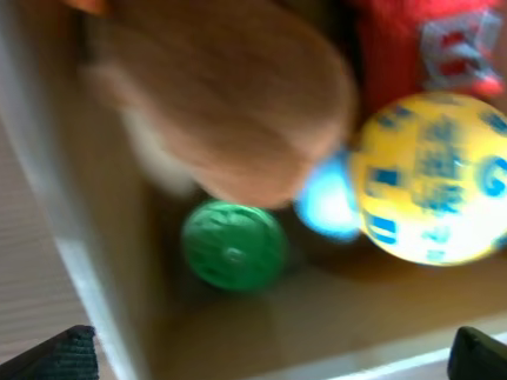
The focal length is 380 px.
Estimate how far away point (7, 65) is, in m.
0.10
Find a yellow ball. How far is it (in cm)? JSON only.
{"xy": [444, 168], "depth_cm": 12.5}
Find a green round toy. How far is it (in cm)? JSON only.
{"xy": [232, 235], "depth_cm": 19.8}
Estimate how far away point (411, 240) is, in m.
0.14
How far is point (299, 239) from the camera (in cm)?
22.9
